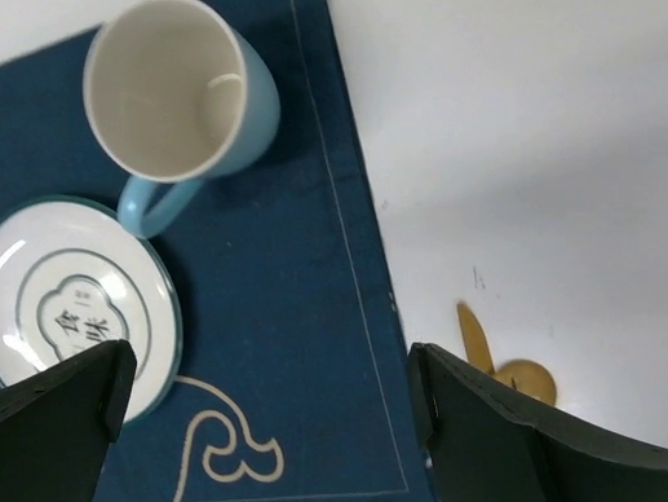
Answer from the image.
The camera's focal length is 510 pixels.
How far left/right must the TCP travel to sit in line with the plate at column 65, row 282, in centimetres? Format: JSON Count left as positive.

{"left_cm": 16.4}

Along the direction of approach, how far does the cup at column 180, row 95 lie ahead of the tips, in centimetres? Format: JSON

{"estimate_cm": 20.4}

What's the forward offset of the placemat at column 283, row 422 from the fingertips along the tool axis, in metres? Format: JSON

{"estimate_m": 0.080}

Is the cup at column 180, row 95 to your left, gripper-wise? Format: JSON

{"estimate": true}

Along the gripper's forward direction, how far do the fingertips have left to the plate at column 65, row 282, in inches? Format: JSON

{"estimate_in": 6.6}

